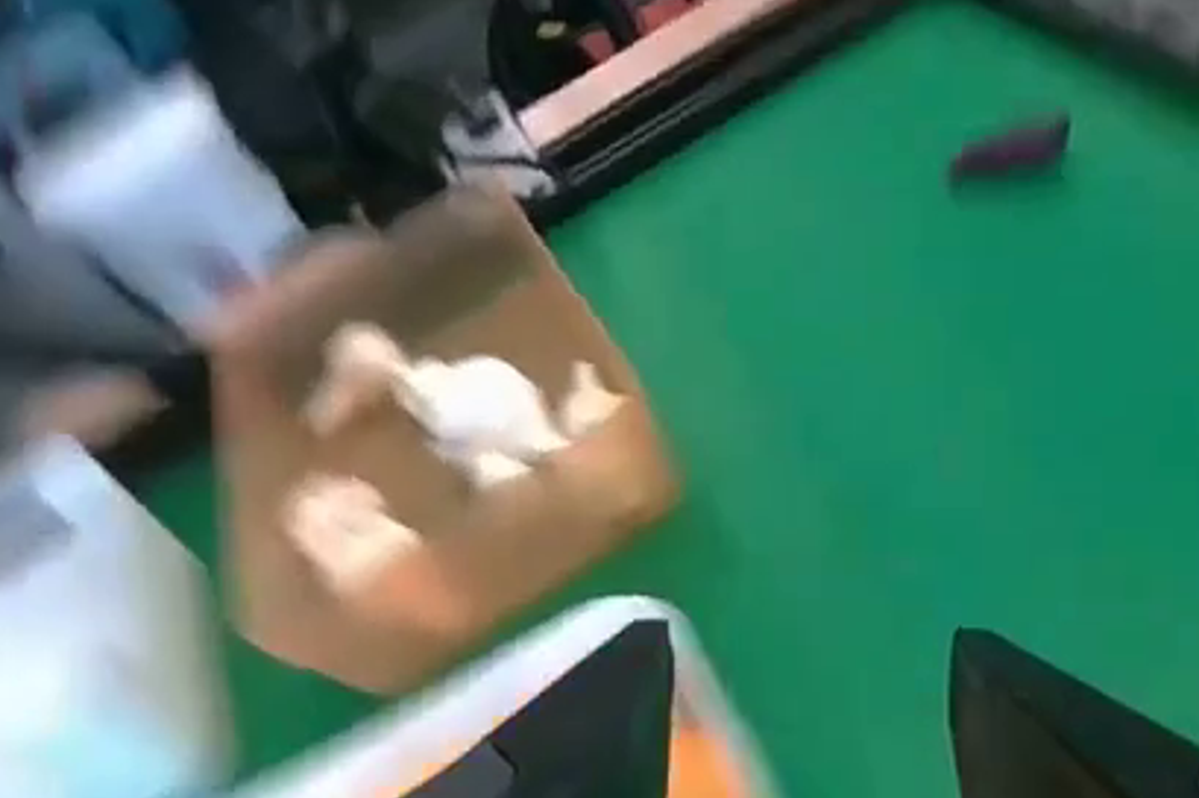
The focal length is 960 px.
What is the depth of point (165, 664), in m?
0.422
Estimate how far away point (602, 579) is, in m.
0.408
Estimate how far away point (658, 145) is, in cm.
60.6
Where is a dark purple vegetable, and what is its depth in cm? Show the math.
Location: (1024, 151)
Endpoints: (952, 172), (1067, 138)
Size in the image = sqrt((1067 - 952)^2 + (172 - 138)^2) = 120 px
Real size ≈ 5.6 cm
Depth = focal length * real size / size in the image = 960 * 5.6 / 120 = 44.8 cm
